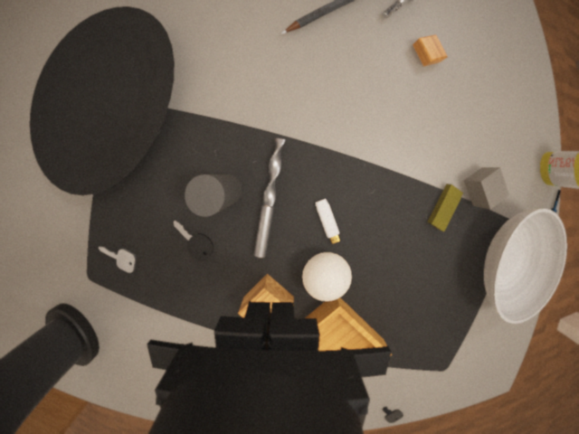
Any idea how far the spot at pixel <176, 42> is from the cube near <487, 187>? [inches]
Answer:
13.2 inches.
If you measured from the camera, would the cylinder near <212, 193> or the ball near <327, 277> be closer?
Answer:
The cylinder.
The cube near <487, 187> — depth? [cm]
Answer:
21.5 centimetres.
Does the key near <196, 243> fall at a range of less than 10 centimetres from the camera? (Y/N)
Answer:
N.
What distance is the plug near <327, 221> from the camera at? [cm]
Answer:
24.5 centimetres.
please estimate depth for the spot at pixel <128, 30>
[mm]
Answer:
209 millimetres.
